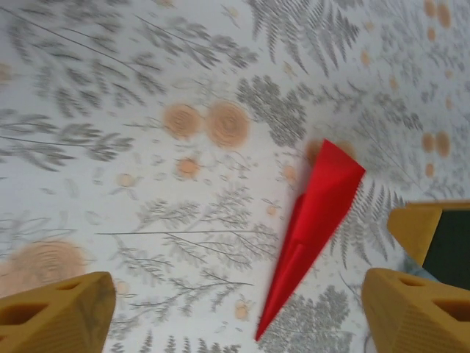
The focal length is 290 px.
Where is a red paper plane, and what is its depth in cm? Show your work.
Location: (322, 207)
Edge pixels: (264, 332), (346, 154)
Size in pixels = sqrt((346 - 264)^2 + (332 - 154)^2) = 196 px
Actual size ≈ 19.3 cm
Distance from the camera = focal length * actual size / size in pixels = 290 * 19.3 / 196 = 28.6 cm
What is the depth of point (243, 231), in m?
0.26
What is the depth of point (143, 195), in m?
0.22
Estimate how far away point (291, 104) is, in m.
0.29
